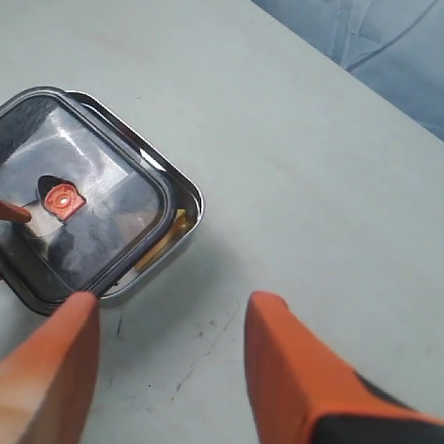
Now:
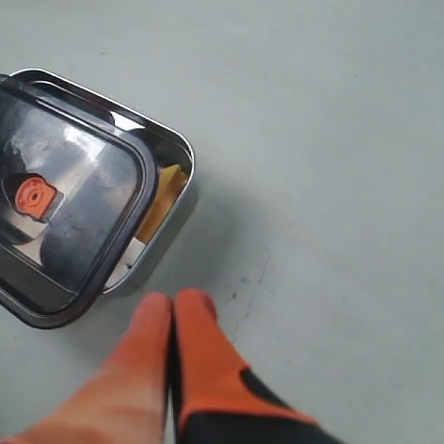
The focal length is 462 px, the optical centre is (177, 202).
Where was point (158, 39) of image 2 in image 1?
[189, 101]
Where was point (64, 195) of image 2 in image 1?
[90, 206]
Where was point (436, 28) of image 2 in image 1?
[411, 169]
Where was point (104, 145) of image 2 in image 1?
[135, 175]
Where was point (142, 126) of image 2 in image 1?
[163, 168]
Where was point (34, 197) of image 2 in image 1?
[62, 200]
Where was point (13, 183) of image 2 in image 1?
[47, 184]
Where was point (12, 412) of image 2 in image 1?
out of view
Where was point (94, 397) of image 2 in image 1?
on the gripper
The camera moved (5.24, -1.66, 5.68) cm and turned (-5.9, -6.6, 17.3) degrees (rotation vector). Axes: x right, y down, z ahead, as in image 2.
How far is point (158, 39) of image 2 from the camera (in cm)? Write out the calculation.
Match in image 1: (189, 101)
Lens distortion: small
Without the rotation = (189, 101) rotated by (5.9, 6.6, -17.3) degrees = (204, 43)
Parallax in x = 204 - 158 = 46 px
Pixels from centre = 204 - 177 = 27 px
Depth = (focal length · move right - pixels from centre · move ahead) / parallax = (462 · 5.24 - 27 · 5.68) / 46 = (2420.88 - 153.36) / 46 = 2267.52 / 46 = 49.3 cm
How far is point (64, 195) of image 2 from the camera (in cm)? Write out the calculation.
Match in image 1: (90, 206)
Lens distortion: small
Without the rotation = (90, 206) rotated by (5.9, 6.6, -17.3) degrees = (141, 177)
Parallax in x = 141 - 64 = 77 px
Pixels from centre = 141 - 177 = -36 px
Depth = (focal length · move right - pixels from centre · move ahead) / parallax = (462 · 5.24 - (-36) · 5.68) / 77 = (2420.88 - (-204.48)) / 77 = 2625.36 / 77 = 34.1 cm
